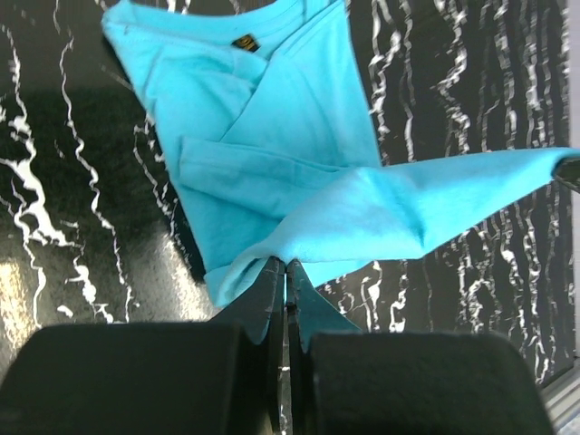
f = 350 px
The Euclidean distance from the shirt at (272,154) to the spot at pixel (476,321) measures fifteen inches.
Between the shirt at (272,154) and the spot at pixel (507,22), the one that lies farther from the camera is the spot at pixel (507,22).
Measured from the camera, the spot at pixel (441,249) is seventeen inches away.
